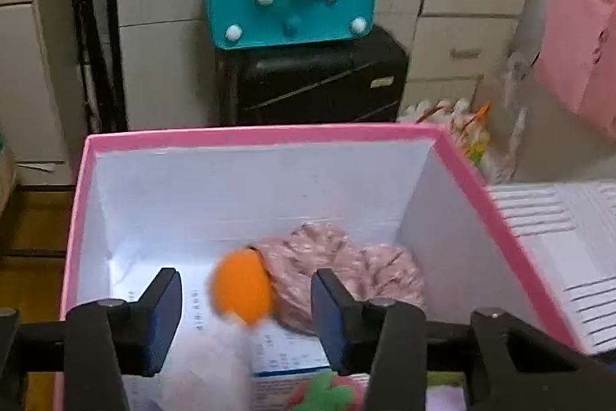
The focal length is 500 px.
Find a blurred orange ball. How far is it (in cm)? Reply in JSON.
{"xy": [240, 294], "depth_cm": 26.9}
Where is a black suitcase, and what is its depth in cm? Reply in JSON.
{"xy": [311, 79], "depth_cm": 86.2}
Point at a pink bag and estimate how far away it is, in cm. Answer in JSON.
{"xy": [598, 59], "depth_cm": 83.3}
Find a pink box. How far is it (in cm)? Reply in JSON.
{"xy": [268, 137], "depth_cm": 27.0}
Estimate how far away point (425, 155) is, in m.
0.288
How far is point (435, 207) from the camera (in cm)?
28.4
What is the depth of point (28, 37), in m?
1.028
